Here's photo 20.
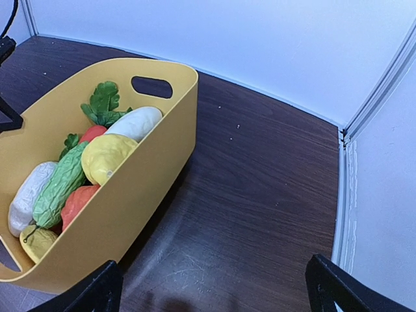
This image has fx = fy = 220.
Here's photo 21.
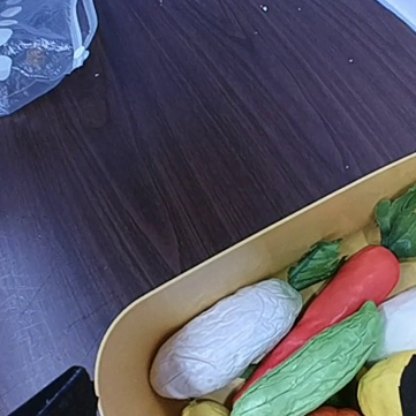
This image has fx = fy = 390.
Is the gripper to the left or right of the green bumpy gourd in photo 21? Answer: left
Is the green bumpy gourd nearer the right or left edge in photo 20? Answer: left
